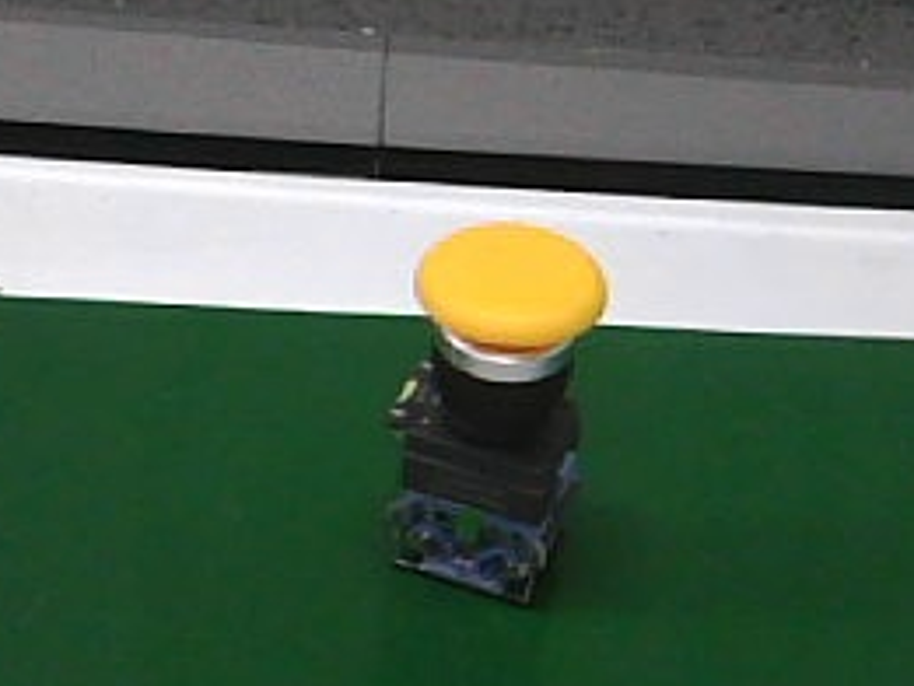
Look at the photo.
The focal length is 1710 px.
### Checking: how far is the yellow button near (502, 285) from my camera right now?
approximately 33.1 cm

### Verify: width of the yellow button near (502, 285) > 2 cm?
yes

